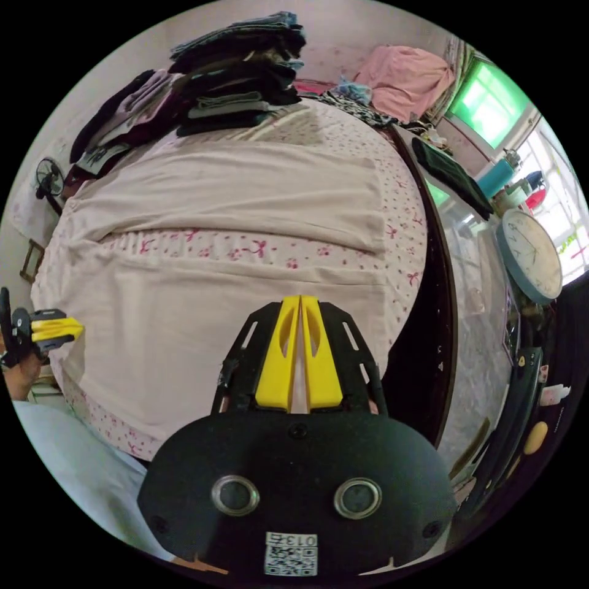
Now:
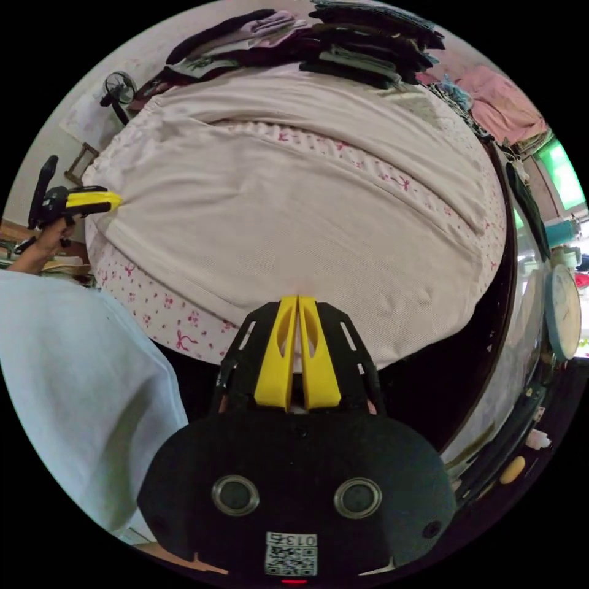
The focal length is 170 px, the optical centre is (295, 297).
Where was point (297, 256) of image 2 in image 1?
[171, 375]
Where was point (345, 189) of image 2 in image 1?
[195, 291]
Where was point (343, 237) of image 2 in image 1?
[200, 345]
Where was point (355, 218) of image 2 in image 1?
[207, 321]
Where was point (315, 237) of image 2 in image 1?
[178, 354]
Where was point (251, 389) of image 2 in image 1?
on the gripper
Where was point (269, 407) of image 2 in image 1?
on the gripper
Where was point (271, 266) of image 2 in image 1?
[157, 387]
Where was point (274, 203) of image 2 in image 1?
[145, 329]
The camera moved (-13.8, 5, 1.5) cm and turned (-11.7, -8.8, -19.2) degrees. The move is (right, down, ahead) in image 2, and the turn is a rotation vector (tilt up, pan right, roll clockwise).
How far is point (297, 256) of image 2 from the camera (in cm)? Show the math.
Match in image 1: (171, 375)
Lens distortion: too large to triangulate
Estimated depth ≈ 17.4 cm
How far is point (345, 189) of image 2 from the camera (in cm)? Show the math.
Match in image 1: (195, 291)
Lens distortion: too large to triangulate
Estimated depth ≈ 17.7 cm
